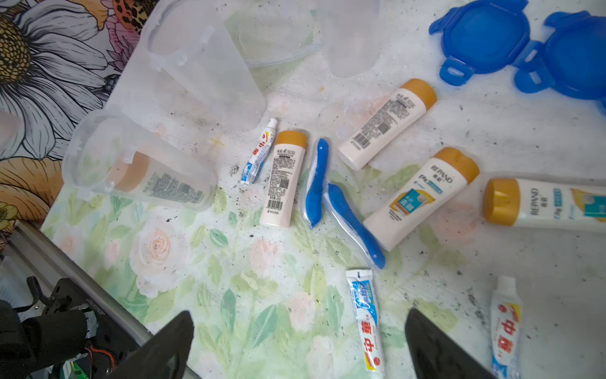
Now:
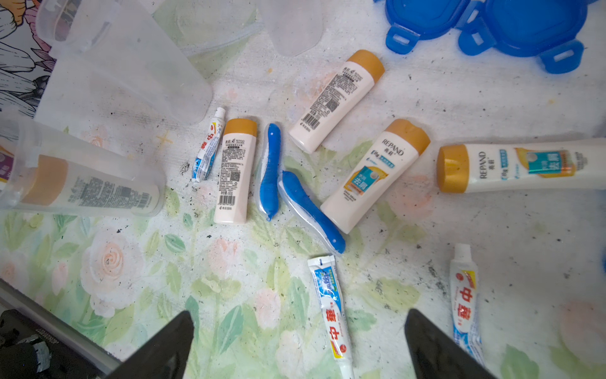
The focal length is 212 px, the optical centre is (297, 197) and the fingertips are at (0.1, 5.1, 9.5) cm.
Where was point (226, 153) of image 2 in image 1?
[277, 161]
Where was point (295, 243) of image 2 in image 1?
[334, 253]
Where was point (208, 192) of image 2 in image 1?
[254, 195]
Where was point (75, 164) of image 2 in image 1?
[155, 160]
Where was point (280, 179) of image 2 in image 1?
[326, 191]
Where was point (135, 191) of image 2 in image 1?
[193, 188]
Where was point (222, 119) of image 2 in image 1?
[274, 129]
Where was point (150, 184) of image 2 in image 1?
[204, 183]
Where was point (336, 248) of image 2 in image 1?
[376, 263]
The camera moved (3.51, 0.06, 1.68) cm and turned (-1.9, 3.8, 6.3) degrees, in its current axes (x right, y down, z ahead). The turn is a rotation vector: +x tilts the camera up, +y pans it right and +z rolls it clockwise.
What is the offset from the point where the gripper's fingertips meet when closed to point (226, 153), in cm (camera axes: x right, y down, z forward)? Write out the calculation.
Same point in image 1: (277, 161)
Lens distortion: small
Corrected for the turn = (277, 161) rotated by (1.9, -3.8, -6.3) degrees = (258, 157)
Disparity in x = 258 − 226 = 32 px
Pixels from centre = 258 − 297 = -39 px
Depth = (focal length × move right − pixels from centre × move ahead) ÷ disparity = (212 × 3.51 − (-39) × 1.68) ÷ 32 = (744.12 − (-65.52)) ÷ 32 = 809.64 ÷ 32 = 25.3 cm
Right of the camera ≈ -8.5 cm
Down from the camera ≈ -5.0 cm
Offset = (right, down, depth) − fingertips = (-8.5, -5.0, 25.3) − (0.1, 5.1, 9.5) = (-8.6, -10.1, 15.8) cm
Is that point where the fingertips would close? no
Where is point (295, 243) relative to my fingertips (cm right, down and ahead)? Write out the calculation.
Same point in image 1: (334, 253)
Lens distortion: small
Corrected for the turn = (334, 253) rotated by (1.9, -3.8, -6.3) degrees = (325, 241)
Disparity in x = 325 − 295 = 30 px
Pixels from centre = 325 − 297 = 28 px
Depth = (focal length × move right − pixels from centre × move ahead) ÷ disparity = (212 × 3.51 − 28 × 1.68) ÷ 30 = (744.12 − 47.04) ÷ 30 = 697.08 ÷ 30 = 23.2 cm
Right of the camera ≈ -0.2 cm
Down from the camera ≈ 4.6 cm
Offset = (right, down, depth) − fingertips = (-0.2, 4.6, 23.2) − (0.1, 5.1, 9.5) = (-0.3, -0.5, 13.7) cm
Is that point where the fingertips would close? no
